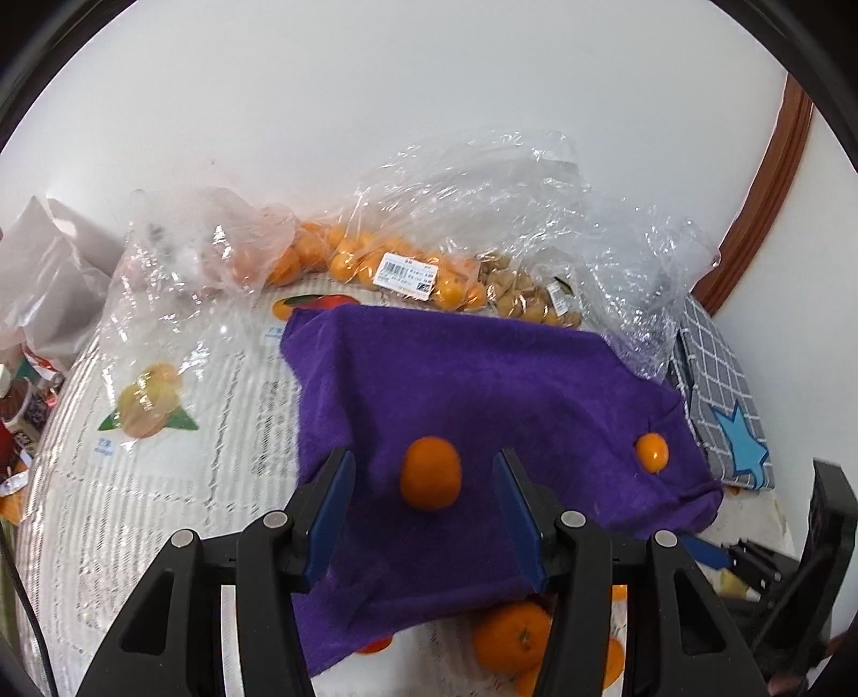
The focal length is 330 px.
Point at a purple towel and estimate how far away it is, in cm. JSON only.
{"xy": [385, 378], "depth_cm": 24.2}
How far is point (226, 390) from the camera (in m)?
0.206
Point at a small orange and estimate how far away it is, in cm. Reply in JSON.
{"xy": [430, 477], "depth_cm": 16.6}
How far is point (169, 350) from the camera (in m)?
0.193
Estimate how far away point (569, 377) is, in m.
0.305
